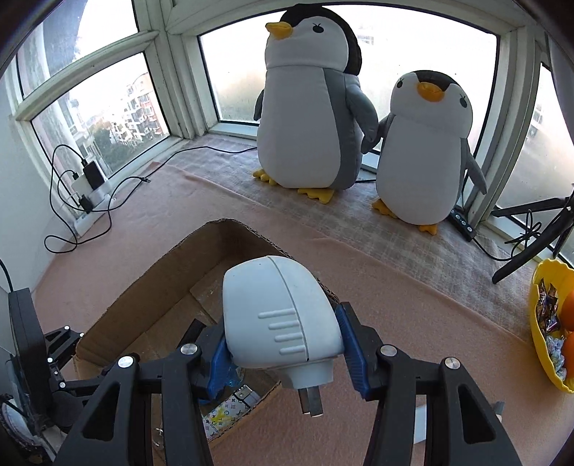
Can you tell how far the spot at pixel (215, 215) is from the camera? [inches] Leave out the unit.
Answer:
13.4
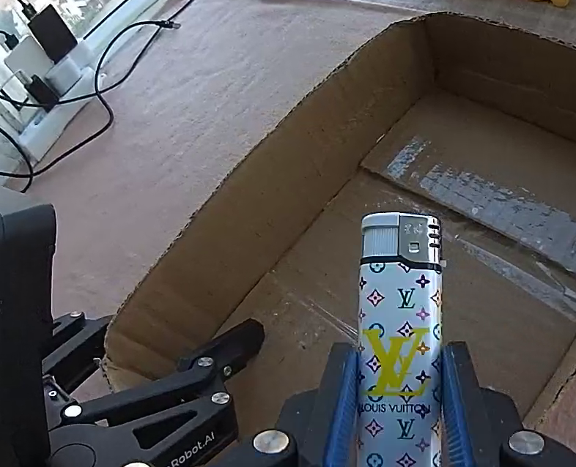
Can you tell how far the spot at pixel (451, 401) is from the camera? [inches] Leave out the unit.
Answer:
3.6
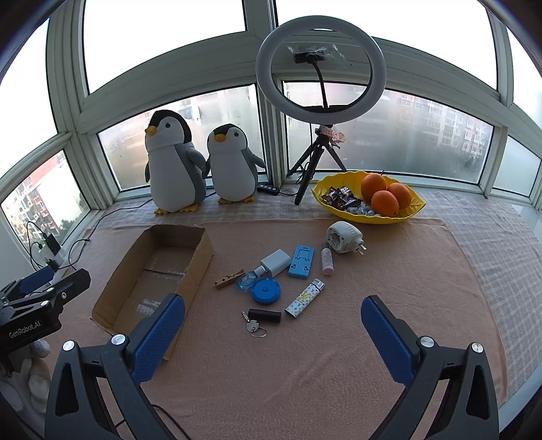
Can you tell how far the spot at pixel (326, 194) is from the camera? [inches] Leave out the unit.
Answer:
19.4
